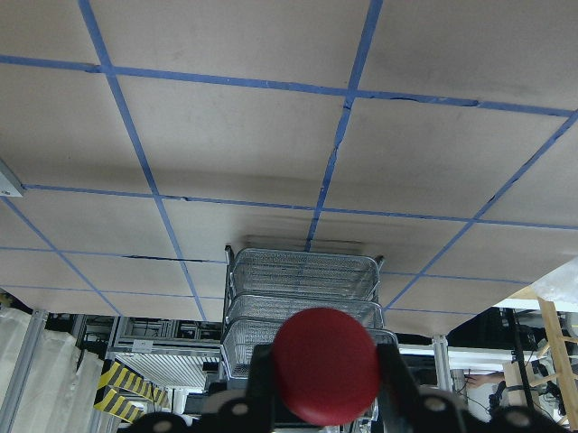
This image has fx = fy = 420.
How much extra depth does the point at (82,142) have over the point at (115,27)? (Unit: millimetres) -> 145 mm
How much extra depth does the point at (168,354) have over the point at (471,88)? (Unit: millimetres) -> 1348 mm
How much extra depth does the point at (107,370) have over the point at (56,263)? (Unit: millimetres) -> 899 mm
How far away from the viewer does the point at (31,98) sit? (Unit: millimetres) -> 443 mm
